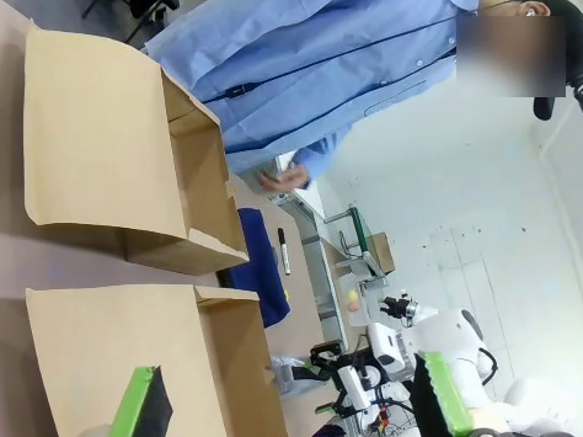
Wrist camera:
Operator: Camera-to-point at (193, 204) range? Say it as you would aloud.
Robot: twenty-six inches
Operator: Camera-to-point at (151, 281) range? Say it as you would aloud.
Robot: twenty-one inches
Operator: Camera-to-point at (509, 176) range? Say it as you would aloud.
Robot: one hundred forty-one inches
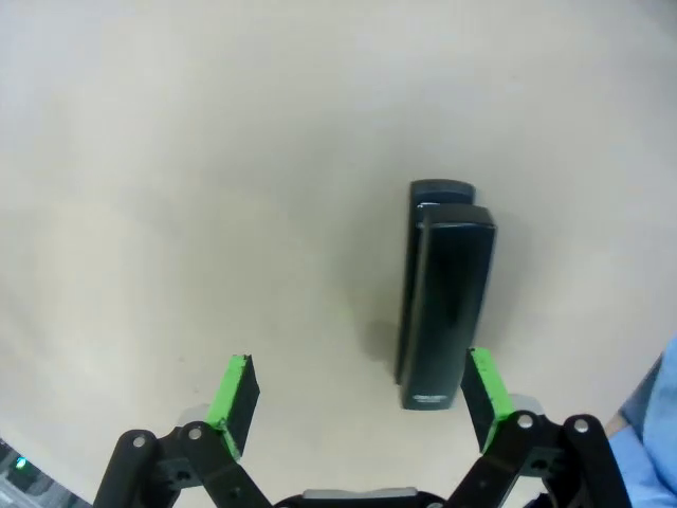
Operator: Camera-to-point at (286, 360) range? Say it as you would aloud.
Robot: nine inches
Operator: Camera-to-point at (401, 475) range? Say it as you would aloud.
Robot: ten inches
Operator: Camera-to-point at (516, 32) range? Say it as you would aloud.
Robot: six inches
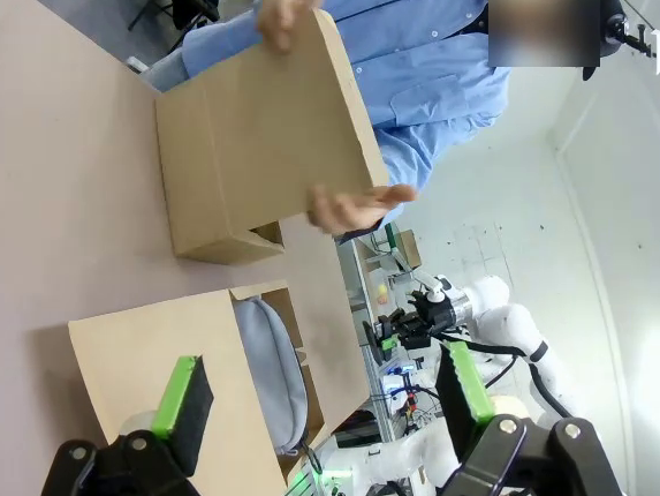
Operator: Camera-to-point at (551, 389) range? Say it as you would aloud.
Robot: thirty-four inches
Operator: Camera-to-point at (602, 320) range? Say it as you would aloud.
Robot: one hundred twenty-one inches
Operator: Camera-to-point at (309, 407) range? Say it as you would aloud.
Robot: twenty-four inches
